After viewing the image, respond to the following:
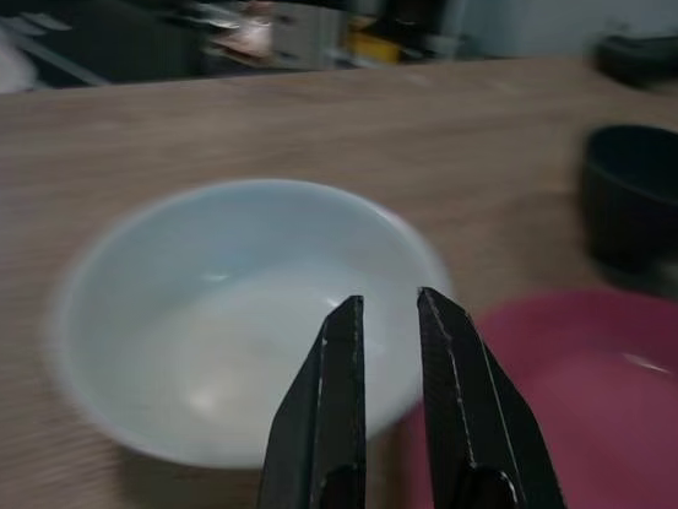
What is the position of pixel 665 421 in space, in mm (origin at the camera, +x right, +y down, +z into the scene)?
(141, 72, 215)

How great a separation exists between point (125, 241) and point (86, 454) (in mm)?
85

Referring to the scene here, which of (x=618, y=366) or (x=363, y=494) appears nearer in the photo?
(x=363, y=494)

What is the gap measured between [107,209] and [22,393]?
136mm

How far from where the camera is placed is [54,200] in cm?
32.3

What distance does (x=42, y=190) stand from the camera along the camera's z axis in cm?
33.1

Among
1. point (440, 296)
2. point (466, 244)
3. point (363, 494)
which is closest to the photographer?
point (363, 494)

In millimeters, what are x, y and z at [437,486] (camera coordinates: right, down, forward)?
(15, 36, 78)

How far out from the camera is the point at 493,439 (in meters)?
0.068

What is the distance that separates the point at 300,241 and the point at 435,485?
188 millimetres

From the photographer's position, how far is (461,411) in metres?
0.072

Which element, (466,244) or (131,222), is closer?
(131,222)

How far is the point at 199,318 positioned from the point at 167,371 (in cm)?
3.3

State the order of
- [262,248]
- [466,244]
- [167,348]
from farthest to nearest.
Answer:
[466,244], [262,248], [167,348]

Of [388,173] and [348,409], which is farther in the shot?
[388,173]

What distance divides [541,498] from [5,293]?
27.6 centimetres

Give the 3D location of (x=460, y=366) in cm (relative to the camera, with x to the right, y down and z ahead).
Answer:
(1.9, 1.8, 8.0)

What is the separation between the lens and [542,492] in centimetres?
6.2

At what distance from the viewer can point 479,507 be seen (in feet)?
0.221

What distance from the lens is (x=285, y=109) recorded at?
1.463 ft

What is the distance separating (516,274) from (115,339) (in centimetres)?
21.4

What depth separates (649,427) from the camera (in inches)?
8.36

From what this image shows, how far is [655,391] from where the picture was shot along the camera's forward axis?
22.5 cm
